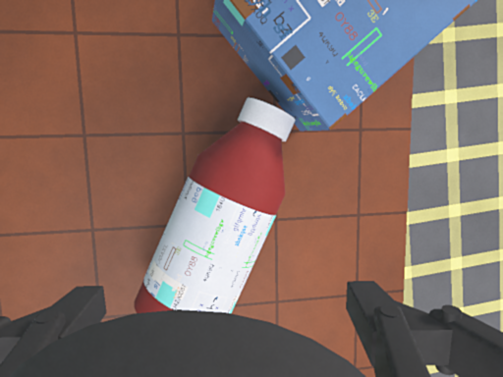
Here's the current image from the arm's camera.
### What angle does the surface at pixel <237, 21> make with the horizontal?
Around 90 degrees.

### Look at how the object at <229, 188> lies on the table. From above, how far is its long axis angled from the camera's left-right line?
Around 65 degrees.

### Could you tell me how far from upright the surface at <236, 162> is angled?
Around 55 degrees.

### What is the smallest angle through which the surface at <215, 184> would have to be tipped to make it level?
Around 31 degrees.

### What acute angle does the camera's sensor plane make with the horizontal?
Around 12 degrees.

